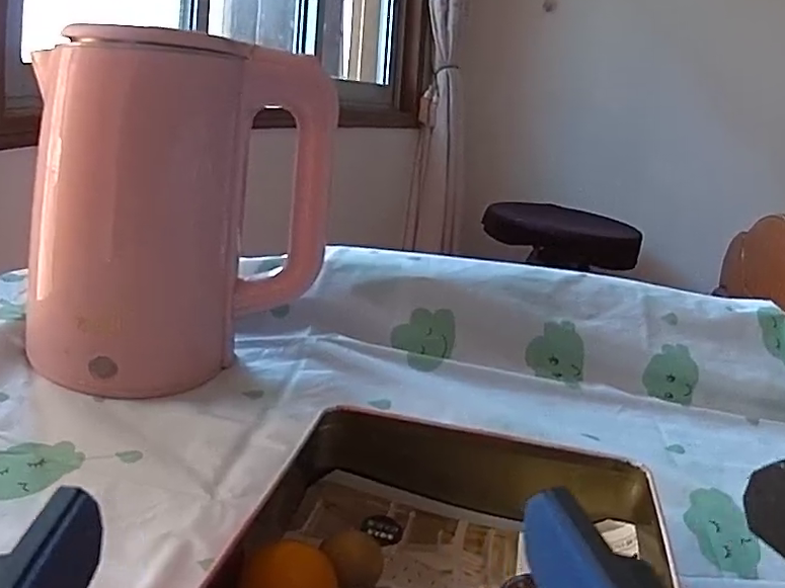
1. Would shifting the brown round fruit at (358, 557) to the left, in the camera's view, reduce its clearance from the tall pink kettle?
Yes
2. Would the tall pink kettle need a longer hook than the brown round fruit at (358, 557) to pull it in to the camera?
Yes
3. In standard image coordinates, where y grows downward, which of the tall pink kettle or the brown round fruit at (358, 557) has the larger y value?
The brown round fruit
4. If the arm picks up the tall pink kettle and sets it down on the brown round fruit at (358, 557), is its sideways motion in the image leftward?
No
